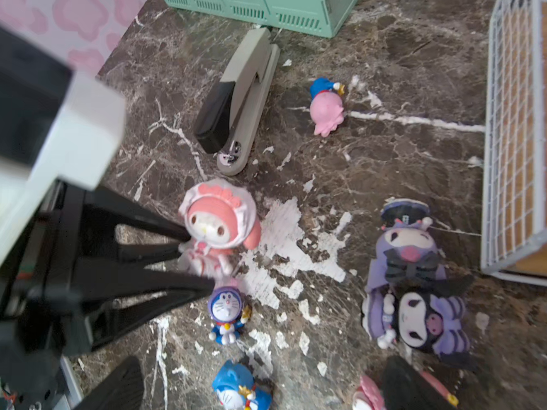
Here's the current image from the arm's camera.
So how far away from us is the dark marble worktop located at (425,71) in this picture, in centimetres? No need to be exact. The camera is 25 centimetres from the dark marble worktop located at (425,71).
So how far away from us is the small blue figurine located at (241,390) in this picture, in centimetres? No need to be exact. The camera is 20 centimetres from the small blue figurine located at (241,390).
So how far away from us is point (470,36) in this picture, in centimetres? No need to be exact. The camera is 25 centimetres from point (470,36).
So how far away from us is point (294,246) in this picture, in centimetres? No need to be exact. The camera is 25 centimetres from point (294,246).
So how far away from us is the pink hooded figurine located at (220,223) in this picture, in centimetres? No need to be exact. The camera is 17 centimetres from the pink hooded figurine located at (220,223).
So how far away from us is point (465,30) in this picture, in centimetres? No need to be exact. The camera is 25 centimetres from point (465,30).
